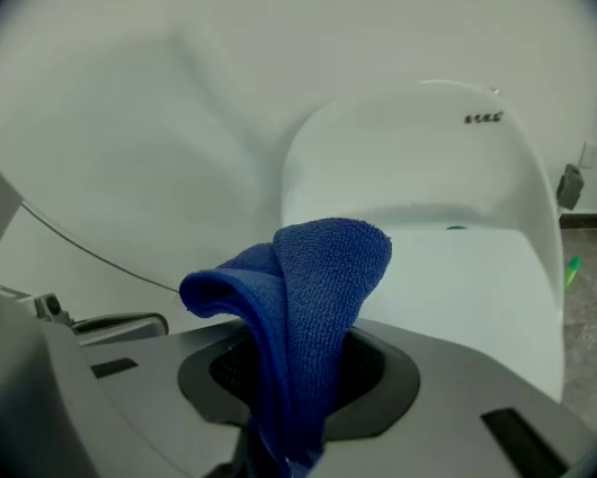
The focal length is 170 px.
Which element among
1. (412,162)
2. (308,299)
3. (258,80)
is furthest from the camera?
(258,80)

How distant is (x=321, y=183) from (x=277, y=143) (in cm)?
43.9

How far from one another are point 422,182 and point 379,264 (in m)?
0.195

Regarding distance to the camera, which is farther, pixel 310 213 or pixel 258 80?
pixel 258 80

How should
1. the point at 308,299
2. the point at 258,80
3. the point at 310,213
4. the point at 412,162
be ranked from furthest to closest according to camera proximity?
the point at 258,80 > the point at 310,213 > the point at 412,162 > the point at 308,299

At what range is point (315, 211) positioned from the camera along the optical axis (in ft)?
0.963

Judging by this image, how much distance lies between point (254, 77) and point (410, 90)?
20.00 inches

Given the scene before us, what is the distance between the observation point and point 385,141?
19.2 cm

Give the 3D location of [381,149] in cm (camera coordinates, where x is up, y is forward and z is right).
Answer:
(12.2, 20.1, 11.3)

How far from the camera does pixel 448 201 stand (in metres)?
0.190

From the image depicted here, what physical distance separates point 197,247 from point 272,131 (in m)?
0.492

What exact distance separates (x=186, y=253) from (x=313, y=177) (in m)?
0.491

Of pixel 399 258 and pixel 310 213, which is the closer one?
pixel 399 258

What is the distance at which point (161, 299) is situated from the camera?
0.438 metres

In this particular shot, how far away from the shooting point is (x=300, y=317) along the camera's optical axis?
0.070 m

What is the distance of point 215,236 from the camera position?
1.951 feet

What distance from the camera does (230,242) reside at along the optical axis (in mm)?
642

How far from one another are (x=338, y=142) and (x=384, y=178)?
0.085 metres

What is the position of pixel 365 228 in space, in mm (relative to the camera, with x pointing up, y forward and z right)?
(6, 89, 37)

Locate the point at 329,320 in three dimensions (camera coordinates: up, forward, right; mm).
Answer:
(-36, 70, 13)

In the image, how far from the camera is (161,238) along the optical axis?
1.482 ft

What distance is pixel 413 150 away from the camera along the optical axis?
7.12 inches
